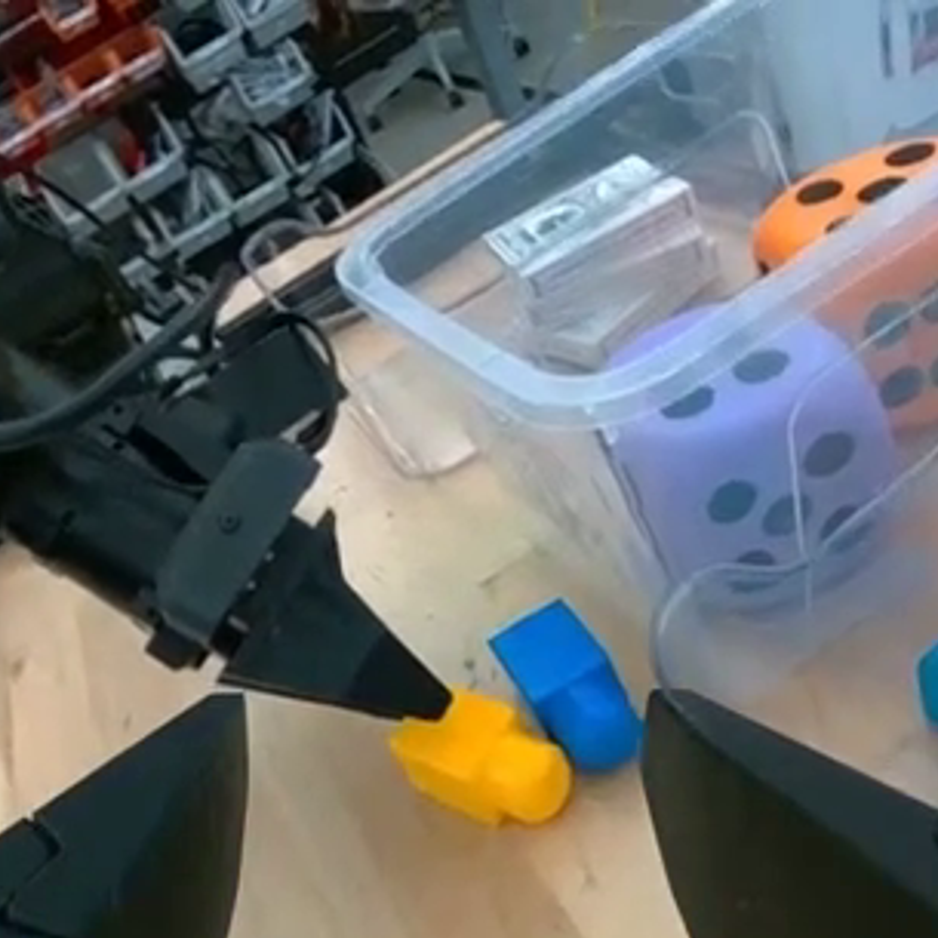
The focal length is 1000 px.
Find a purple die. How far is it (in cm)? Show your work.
Location: (761, 462)
Endpoints: (656, 543), (882, 412)
Apparent span = √((882 − 656)² + (543 − 412)²) = 261 px
Physical span ≈ 7.8 cm
Distance = focal length × physical span ÷ apparent span = 1000 × 7.8 ÷ 261 = 29.9 cm
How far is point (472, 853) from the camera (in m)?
0.339
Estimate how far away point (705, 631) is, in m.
0.358
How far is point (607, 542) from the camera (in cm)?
33.0
